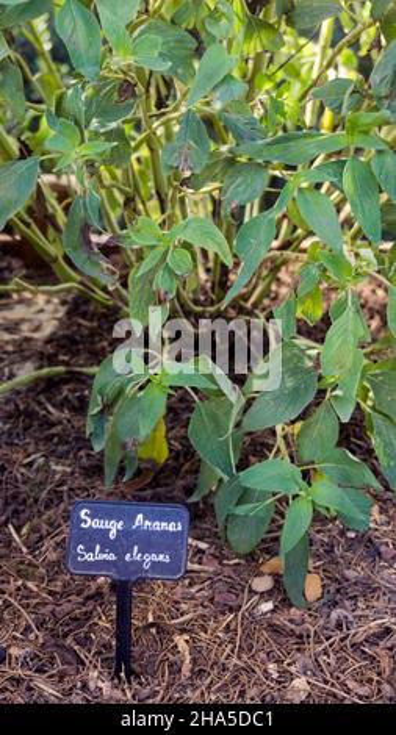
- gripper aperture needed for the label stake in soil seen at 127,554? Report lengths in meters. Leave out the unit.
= 0.11
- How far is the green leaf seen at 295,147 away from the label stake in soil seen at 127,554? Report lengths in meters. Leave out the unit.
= 0.40
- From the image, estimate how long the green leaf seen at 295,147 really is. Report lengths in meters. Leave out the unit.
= 0.09
